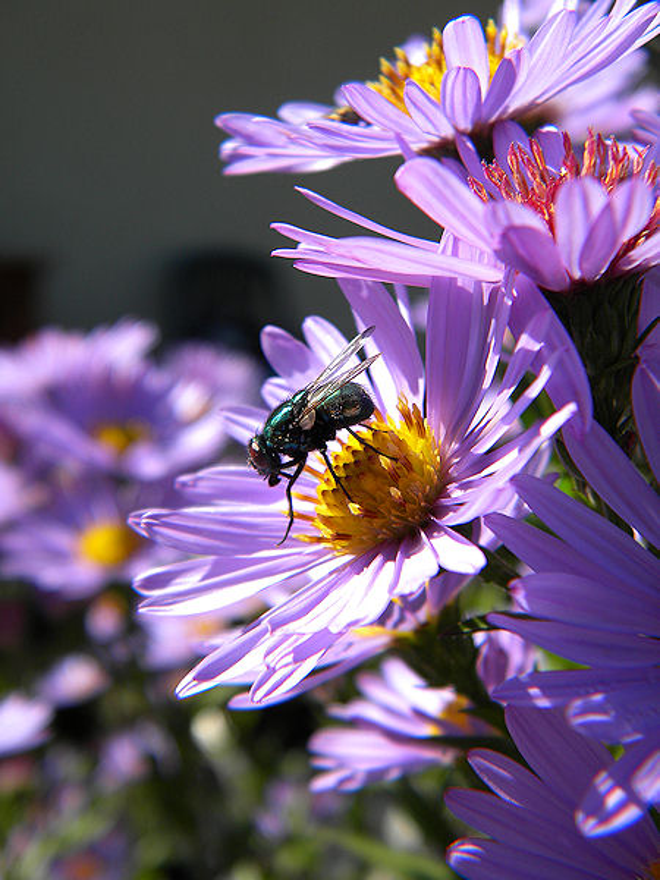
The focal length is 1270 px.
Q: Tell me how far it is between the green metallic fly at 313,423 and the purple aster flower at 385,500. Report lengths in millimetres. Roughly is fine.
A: Roughly 8 millimetres in a straight line.
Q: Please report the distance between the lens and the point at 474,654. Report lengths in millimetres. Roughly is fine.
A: It's roughly 77 millimetres from the lens.
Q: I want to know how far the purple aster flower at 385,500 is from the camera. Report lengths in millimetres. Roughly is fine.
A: That's 77 millimetres.
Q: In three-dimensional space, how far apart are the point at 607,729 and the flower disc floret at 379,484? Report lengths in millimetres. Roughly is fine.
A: About 26 millimetres apart.
